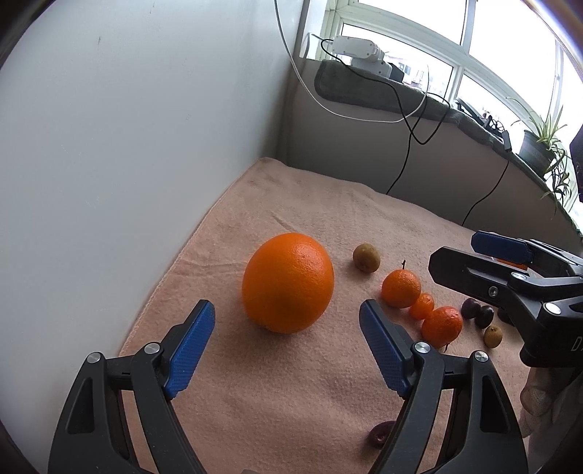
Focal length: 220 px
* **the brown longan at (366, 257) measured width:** 0.03 m
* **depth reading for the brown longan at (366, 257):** 0.20 m
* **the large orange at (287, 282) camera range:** 0.13 m
